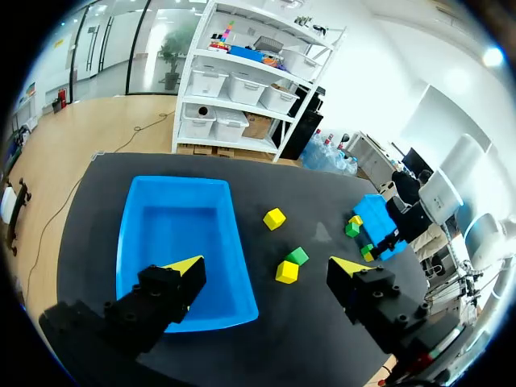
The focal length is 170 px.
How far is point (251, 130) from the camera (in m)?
1.65
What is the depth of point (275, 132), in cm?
190.4
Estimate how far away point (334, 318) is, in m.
0.26
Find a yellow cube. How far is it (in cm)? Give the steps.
Location: (274, 218)
Endpoints: (267, 225), (281, 212)
Size in pixels = sqrt((281 - 267)**2 + (225 - 212)**2) = 19 px
Physical size ~ 4.0 cm
Distance = focal length * physical size / size in pixels = 170 * 4.0 / 19 = 35.8 cm
